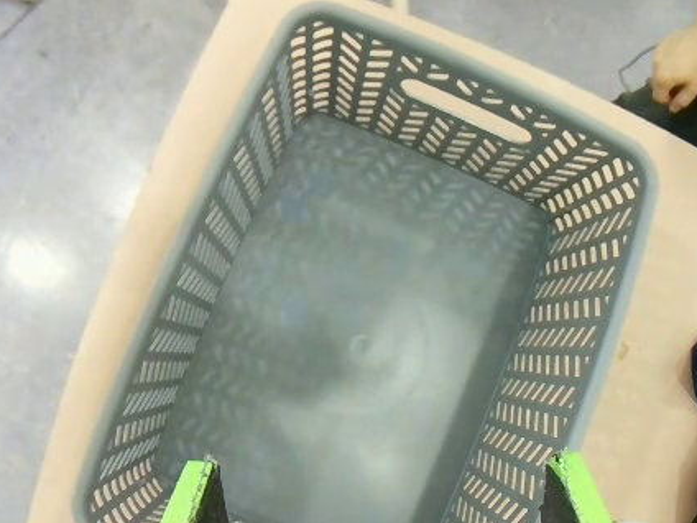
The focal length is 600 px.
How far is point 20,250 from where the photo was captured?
48.42 inches

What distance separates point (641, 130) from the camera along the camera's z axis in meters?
0.441

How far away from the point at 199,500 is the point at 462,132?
30.2 cm

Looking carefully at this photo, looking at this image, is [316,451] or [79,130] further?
[79,130]

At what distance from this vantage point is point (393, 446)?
39.1 cm

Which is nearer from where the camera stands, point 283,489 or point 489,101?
point 489,101

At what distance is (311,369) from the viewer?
0.393 metres

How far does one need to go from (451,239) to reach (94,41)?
4.118ft

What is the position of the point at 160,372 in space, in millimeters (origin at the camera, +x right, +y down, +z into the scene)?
(-106, 62, 319)

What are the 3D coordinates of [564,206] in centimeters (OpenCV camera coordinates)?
(14.8, -3.9, 39.0)

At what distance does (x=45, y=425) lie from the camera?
1.183m

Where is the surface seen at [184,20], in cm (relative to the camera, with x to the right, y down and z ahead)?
(-39.8, -58.6, 133.3)

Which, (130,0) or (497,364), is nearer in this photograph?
(497,364)

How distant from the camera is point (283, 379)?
1.283 feet

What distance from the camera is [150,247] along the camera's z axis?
1.307 ft

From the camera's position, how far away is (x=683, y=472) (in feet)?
1.327

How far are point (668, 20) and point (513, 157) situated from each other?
5.000ft

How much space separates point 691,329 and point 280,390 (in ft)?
1.061

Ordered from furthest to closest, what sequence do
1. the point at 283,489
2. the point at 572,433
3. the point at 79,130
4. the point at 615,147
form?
the point at 79,130
the point at 283,489
the point at 615,147
the point at 572,433

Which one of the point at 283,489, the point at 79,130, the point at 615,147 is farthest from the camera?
the point at 79,130

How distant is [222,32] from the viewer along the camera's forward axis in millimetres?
425

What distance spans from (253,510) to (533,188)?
0.956ft

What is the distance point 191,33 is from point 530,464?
4.290ft
